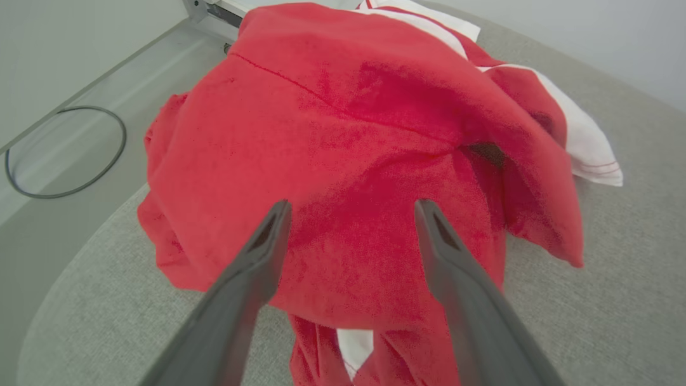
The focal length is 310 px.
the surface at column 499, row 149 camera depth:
146mm
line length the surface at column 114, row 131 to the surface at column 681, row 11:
973mm
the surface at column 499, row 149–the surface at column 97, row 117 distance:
850mm
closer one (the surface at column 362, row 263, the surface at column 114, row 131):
the surface at column 362, row 263
